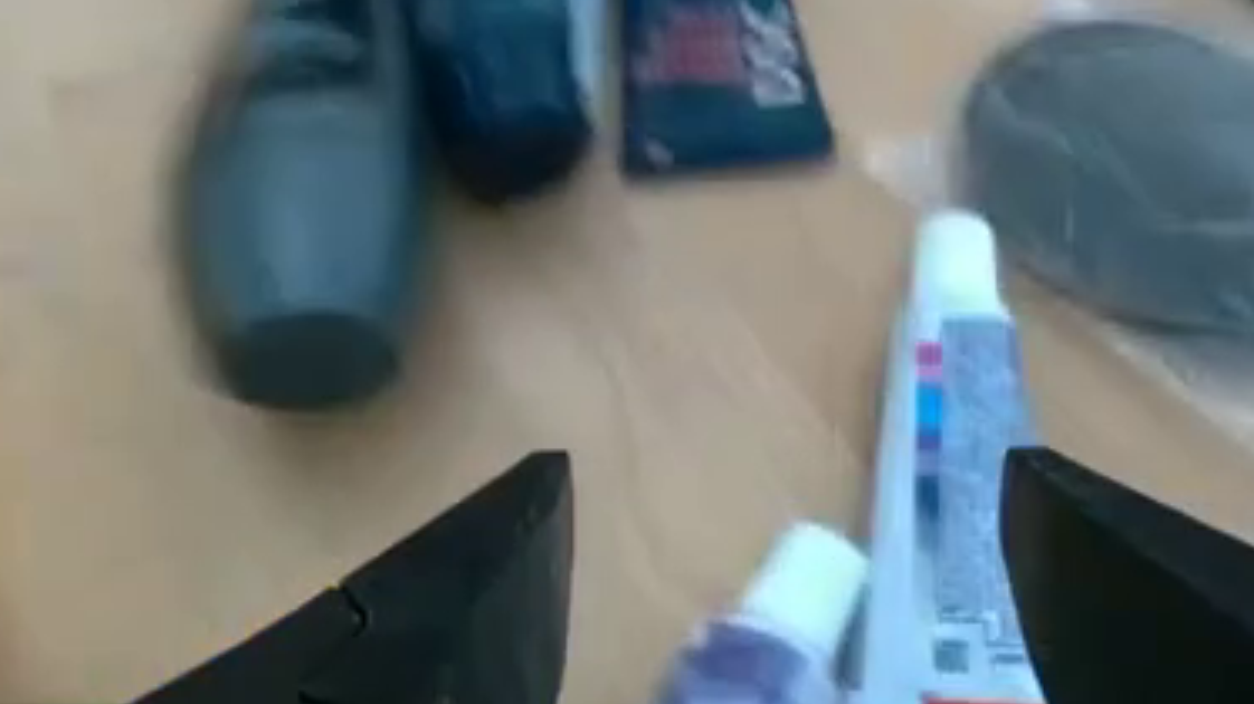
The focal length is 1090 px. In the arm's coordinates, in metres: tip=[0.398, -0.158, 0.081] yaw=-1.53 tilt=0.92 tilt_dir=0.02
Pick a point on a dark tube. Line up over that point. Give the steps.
Dark tube: pixel (709, 1)
Going straight down, the gripper lands at: (736, 665)
Gap right in the picture ≈ -0.002 m
Gap up in the picture ≈ 0.142 m
Picture right, in the arm's axes = (cos(yaw), sin(yaw)) = (cos(-1.53), sin(-1.53)) = (0.041, -0.999)
Picture up, in the arm's axes = (-sin(yaw), cos(yaw)) = (0.999, 0.041)
Move = gap right * picture right + gap up * picture up = -0.002 * (0.041, -0.999) + 0.142 * (0.999, 0.041) = (0.142, 0.008) m
Target = tip + move = (0.398, -0.158) + (0.142, 0.008) = (0.540, -0.150) m
Length of the move = sqrt(0.142^2 + 0.008^2) = 0.142 m
Lined up before moving (within 0.02 m)? 0.142 >= 0.02, so no
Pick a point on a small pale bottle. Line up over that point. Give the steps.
Small pale bottle: pixel (725, 702)
Going straight down, the gripper lands at: (736, 665)
Gap right in the picture ≈ -0.001 m
Gap up in the picture ≈ -0.006 m
Picture right, in the arm's axes = (cos(yaw), sin(yaw)) = (cos(-1.53), sin(-1.53)) = (0.041, -0.999)
Picture up, in the arm's axes = (-sin(yaw), cos(yaw)) = (0.999, 0.041)
Move = gap right * picture right + gap up * picture up = -0.001 * (0.041, -0.999) + (-0.006) * (0.999, 0.041) = (-0.006, 0.001) m
Target = tip + move = (0.398, -0.158) + (-0.006, 0.001) = (0.392, -0.157) m
Length of the move = sqrt((-0.006)^2 + 0.001^2) = 0.006 m
Lined up before moving (within 0.02 m)? 0.006 < 0.02, so yes
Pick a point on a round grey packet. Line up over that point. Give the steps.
Round grey packet: pixel (1212, 186)
Going straight down, the gripper lands at: (736, 665)
Gap right in the picture ≈ 0.102 m
Gap up in the picture ≈ 0.098 m
Picture right, in the arm's axes = (cos(yaw), sin(yaw)) = (cos(-1.53), sin(-1.53)) = (0.041, -0.999)
Picture up, in the arm's axes = (-sin(yaw), cos(yaw)) = (0.999, 0.041)
Move = gap right * picture right + gap up * picture up = 0.102 * (0.041, -0.999) + 0.098 * (0.999, 0.041) = (0.102, -0.098) m
Target = tip + move = (0.398, -0.158) + (0.102, -0.098) = (0.500, -0.256) m
Length of the move = sqrt(0.102^2 + (-0.098)^2) = 0.141 m
Lined up before moving (within 0.02 m)? 0.141 >= 0.02, so no
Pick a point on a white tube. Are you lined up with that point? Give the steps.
White tube: pixel (950, 504)
Going straight down, the gripper lands at: (736, 665)
Gap right in the picture ≈ 0.037 m
Gap up in the picture ≈ 0.028 m
Picture right, in the arm's axes = (cos(yaw), sin(yaw)) = (cos(-1.53), sin(-1.53)) = (0.041, -0.999)
Picture up, in the arm's axes = (-sin(yaw), cos(yaw)) = (0.999, 0.041)
Move = gap right * picture right + gap up * picture up = 0.037 * (0.041, -0.999) + 0.028 * (0.999, 0.041) = (0.029, -0.036) m
Target = tip + move = (0.398, -0.158) + (0.029, -0.036) = (0.427, -0.194) m
Length of the move = sqrt(0.029^2 + (-0.036)^2) = 0.046 m
Lined up (within 0.02 m)? 0.046 >= 0.02, so no
